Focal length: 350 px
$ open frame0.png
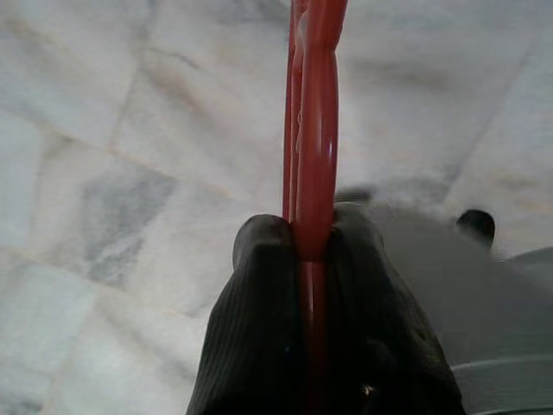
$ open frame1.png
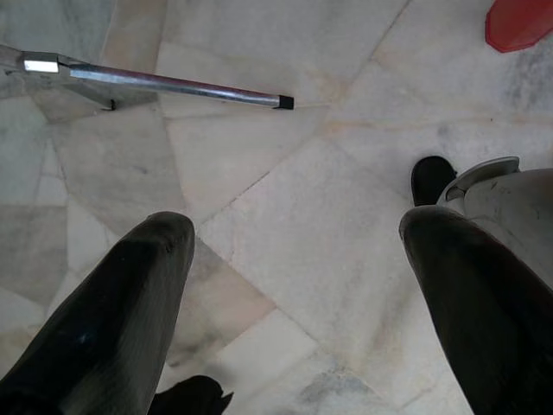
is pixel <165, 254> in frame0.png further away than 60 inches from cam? no
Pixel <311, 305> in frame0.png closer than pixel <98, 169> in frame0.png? yes
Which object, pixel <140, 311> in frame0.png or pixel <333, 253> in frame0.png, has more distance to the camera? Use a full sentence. For pixel <140, 311> in frame0.png versus pixel <333, 253> in frame0.png, the deeper object is pixel <140, 311> in frame0.png.
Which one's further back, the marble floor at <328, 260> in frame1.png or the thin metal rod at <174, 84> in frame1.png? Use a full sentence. Of the marble floor at <328, 260> in frame1.png and the thin metal rod at <174, 84> in frame1.png, the one farther from the camera is the marble floor.
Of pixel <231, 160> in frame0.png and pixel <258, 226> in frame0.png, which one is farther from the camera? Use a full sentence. Out of pixel <258, 226> in frame0.png and pixel <231, 160> in frame0.png, the one further from the camera is pixel <231, 160> in frame0.png.
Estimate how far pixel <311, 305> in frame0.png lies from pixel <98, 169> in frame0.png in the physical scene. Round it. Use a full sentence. Taking depth into account, pixel <98, 169> in frame0.png and pixel <311, 305> in frame0.png are 27 inches apart.
